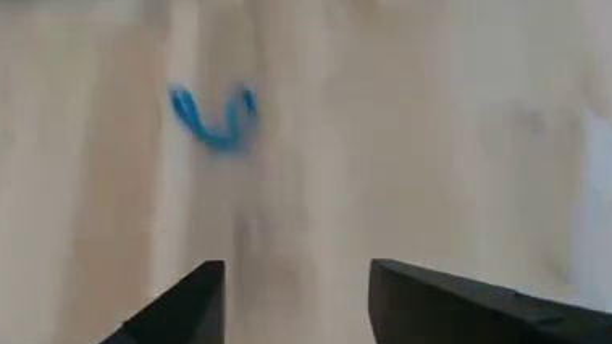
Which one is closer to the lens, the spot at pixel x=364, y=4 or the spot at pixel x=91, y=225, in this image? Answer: The spot at pixel x=91, y=225
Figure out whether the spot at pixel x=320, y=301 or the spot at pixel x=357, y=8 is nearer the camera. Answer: The spot at pixel x=320, y=301
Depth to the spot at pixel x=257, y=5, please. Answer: 333 mm
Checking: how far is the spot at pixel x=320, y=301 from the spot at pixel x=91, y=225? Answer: 127 mm
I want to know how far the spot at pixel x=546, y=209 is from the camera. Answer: 297 mm
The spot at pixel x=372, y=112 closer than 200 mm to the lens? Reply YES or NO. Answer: NO
